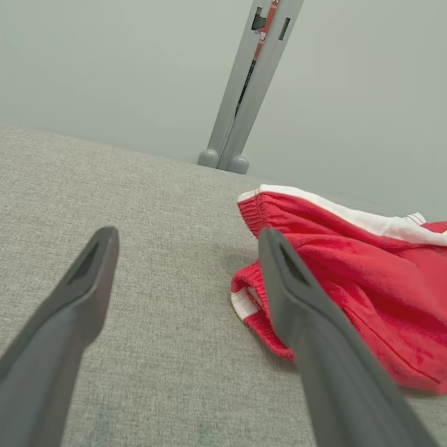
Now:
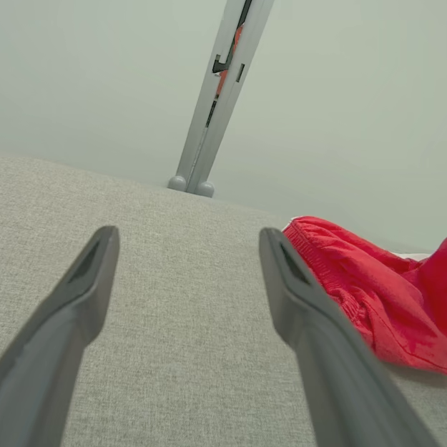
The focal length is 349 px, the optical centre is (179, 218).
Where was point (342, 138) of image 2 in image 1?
[398, 104]
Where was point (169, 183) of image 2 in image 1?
[200, 157]
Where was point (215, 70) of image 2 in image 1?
[255, 27]
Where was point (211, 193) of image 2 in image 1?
[245, 168]
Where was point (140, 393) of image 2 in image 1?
out of view
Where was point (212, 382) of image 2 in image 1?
[294, 435]
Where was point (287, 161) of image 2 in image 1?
[332, 131]
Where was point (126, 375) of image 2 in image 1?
[186, 430]
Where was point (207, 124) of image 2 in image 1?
[244, 89]
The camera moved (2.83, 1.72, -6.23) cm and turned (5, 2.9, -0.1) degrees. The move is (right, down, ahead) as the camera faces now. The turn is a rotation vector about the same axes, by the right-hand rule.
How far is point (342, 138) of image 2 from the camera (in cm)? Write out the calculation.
Same point in image 1: (398, 104)
Lens distortion: small
Corrected for the turn = (398, 104) rotated by (-5, -2.9, 0.1) degrees = (370, 140)
Parallax in x = 370 − 342 = 28 px
Pixels from centre = 370 − 179 = 191 px
Depth = (focal length × move right − pixels from centre × move ahead) / parallax = (349 × 2.83 − 191 × (-6.23)) / 28 = (987.67 − (-1189.93)) / 28 = 2177.6 / 28 = 77.8 cm
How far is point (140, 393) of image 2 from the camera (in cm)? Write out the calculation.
Same point in image 1: out of view, so can't triangulate
Estimated depth ≈ 21.2 cm
